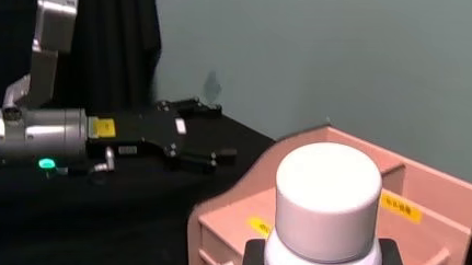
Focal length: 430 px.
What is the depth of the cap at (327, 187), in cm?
13.7
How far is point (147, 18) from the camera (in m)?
1.026
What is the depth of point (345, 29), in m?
0.642
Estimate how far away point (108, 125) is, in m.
0.439
